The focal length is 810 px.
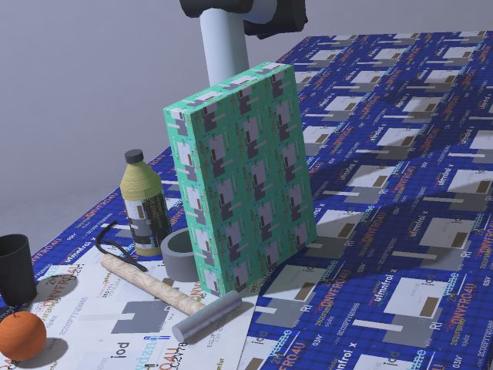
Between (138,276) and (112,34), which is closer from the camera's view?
(138,276)

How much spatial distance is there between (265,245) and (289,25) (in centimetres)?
43.5

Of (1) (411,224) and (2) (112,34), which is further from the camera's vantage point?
(2) (112,34)

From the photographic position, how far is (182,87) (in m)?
3.834

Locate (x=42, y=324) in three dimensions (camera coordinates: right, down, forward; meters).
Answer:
(-0.291, 0.198, 1.151)

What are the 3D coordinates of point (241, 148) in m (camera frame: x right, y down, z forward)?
(-0.007, -0.053, 1.167)

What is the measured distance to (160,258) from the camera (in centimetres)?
136.3

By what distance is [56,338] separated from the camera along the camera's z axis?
119.2 cm

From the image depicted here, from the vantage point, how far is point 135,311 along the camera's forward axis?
4.018 ft

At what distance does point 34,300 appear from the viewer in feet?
4.271

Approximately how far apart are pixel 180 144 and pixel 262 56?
9.002 feet

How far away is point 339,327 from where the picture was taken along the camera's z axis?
110.6 cm

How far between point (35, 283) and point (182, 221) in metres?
0.296

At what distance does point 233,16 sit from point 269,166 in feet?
0.935

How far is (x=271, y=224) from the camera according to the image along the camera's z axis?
49.10 inches

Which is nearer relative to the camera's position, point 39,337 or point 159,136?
point 39,337

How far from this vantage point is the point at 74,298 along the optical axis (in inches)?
50.64

